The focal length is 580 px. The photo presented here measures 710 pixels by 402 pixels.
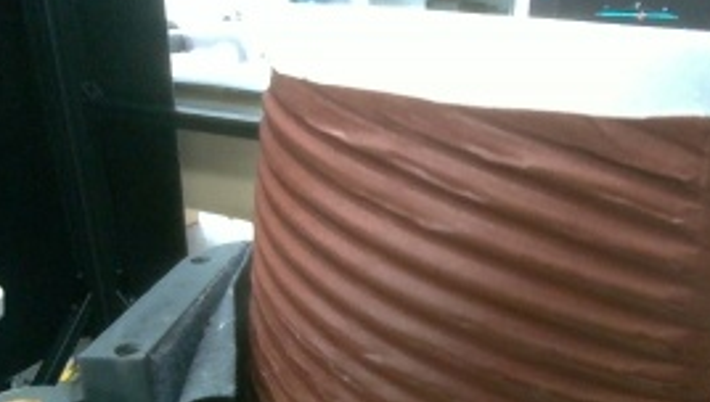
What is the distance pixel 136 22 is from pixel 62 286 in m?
0.704

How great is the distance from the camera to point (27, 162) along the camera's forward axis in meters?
1.457

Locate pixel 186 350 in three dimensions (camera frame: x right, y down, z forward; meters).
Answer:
(-0.020, 0.018, 0.072)

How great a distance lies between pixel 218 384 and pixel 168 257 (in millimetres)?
1461

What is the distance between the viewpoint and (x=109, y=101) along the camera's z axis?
4.651 ft

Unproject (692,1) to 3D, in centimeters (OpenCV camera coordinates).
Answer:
(89.9, -53.5, 146.8)

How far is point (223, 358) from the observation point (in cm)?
7.2

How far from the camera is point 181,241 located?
1434 mm

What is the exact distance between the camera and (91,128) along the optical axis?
146.3cm

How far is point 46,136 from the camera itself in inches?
58.30

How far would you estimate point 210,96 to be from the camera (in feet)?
5.558

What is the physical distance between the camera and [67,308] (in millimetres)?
1573

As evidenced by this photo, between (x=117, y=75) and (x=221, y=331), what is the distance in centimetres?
146.1

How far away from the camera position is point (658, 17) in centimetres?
151.8

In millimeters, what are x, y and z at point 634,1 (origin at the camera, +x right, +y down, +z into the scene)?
(770, -552, 1537)

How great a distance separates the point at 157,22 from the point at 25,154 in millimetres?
459

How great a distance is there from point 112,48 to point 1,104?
27.5 cm
